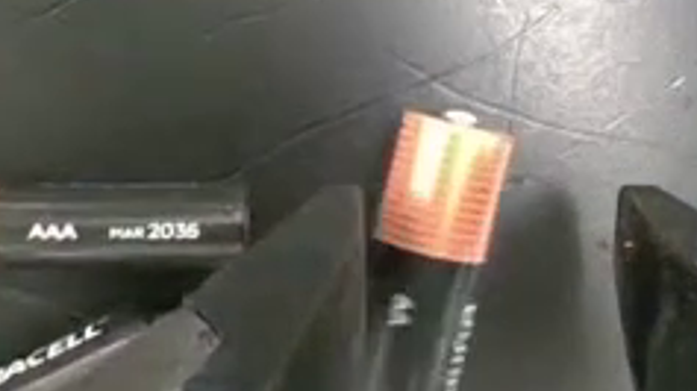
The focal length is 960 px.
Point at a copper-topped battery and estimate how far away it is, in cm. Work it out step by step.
Position in the image: (451, 163)
Opposite edges: (427, 253), (462, 113)
Size in the image = sqrt((462 - 427)**2 + (253 - 113)**2) = 144 px
True size ~ 1.7 cm
Distance from the camera = focal length * true size / size in the image = 960 * 1.7 / 144 = 11.3 cm
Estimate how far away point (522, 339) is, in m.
0.124
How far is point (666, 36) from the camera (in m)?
0.125
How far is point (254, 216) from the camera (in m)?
0.120
